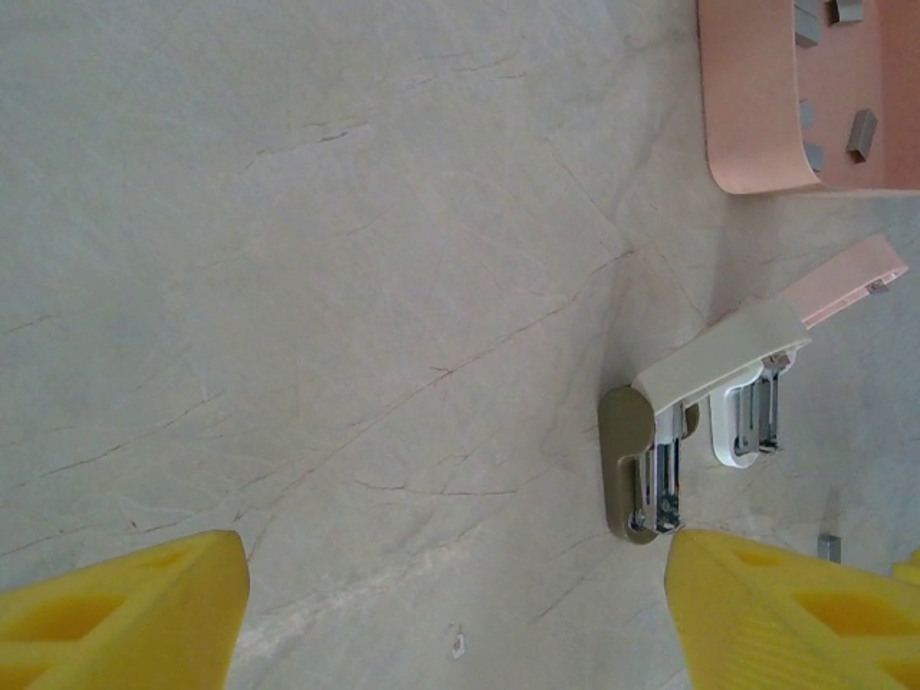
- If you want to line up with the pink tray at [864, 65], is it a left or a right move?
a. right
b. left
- a.
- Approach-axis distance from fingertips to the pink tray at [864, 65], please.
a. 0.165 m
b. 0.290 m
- b.
